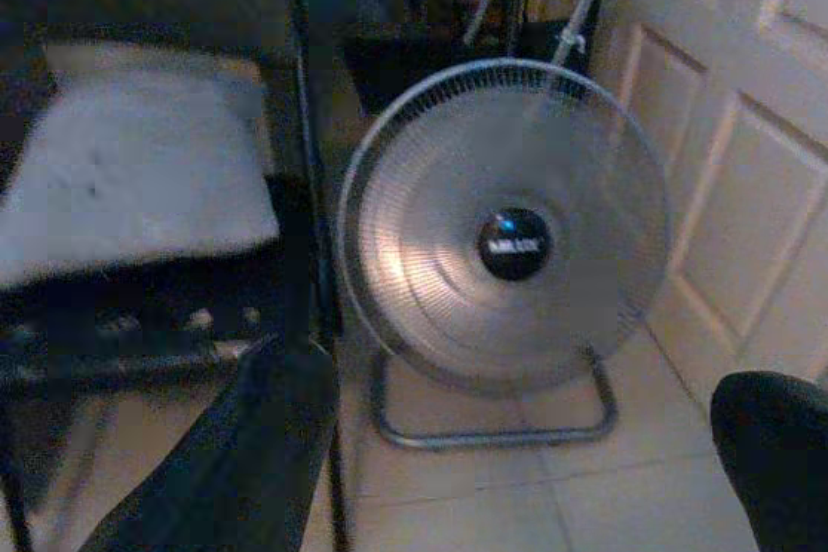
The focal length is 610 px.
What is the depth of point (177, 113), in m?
0.674
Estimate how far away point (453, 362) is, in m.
0.815
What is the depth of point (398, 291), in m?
0.777
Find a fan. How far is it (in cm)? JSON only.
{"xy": [502, 226], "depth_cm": 74.5}
